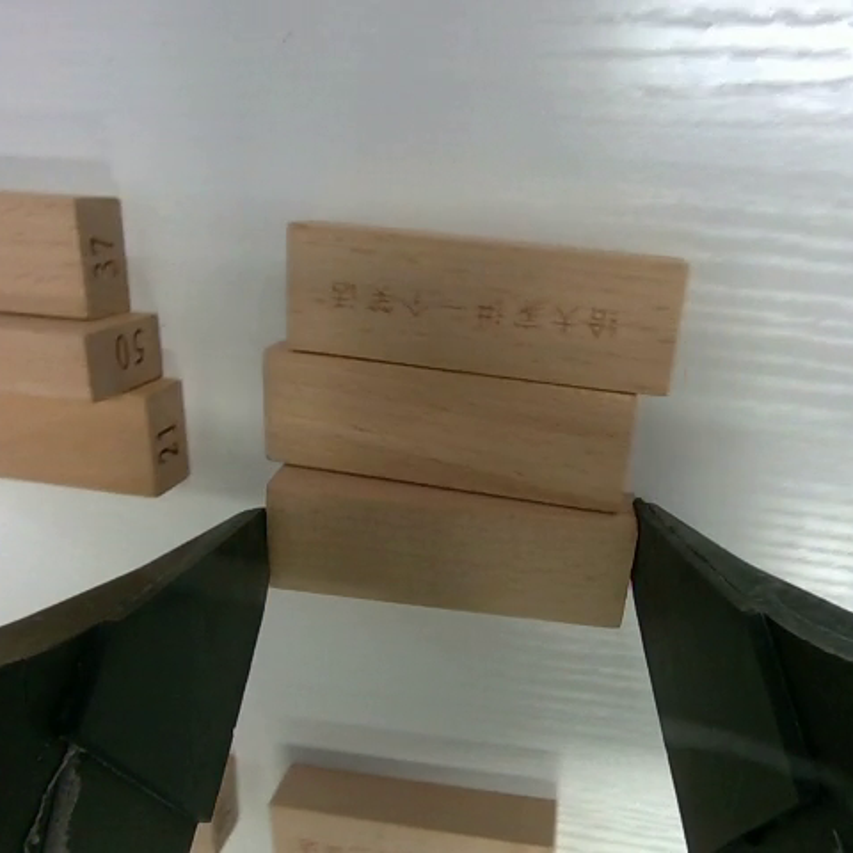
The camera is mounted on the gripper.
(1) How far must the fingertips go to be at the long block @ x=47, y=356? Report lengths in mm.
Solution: It measures 88 millimeters.
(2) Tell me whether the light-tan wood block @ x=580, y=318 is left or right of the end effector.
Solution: Right, that's it.
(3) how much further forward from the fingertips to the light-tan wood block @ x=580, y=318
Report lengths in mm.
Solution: The light-tan wood block @ x=580, y=318: 16 millimeters.
